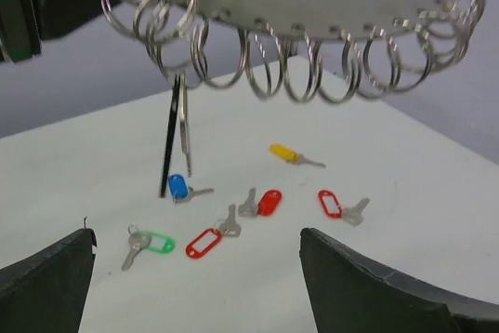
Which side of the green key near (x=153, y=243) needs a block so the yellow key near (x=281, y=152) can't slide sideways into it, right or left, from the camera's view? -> right
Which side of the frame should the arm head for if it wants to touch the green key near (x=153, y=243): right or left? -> left
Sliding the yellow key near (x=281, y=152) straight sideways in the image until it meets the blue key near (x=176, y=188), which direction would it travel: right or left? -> left
